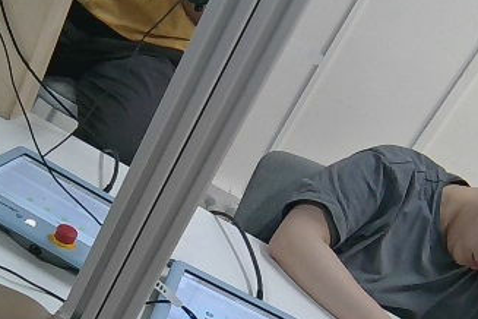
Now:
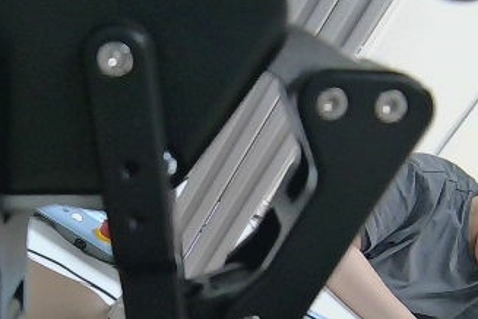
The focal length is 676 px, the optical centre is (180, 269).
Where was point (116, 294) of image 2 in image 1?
[71, 301]
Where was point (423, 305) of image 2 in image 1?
[396, 298]
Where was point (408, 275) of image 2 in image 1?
[380, 269]
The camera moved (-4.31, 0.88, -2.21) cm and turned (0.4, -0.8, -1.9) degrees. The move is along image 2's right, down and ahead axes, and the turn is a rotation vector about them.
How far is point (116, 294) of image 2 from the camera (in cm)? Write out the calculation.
Match in image 1: (71, 301)
Lens distortion: small
With the camera's turn undone = (71, 301) rotated by (-0.4, 0.8, 1.9) degrees = (80, 302)
Disparity in x = 80 − 116 = -36 px
Pixels from centre = 80 − 180 = -100 px
Depth = (focal length × move right − pixels from centre × move ahead) / disparity = (676 × (-4.31) − (-100) × (-2.21)) / (-36) = (-2913.56 − 221) / (-36) = -3134.56 / (-36) = 87.1 cm
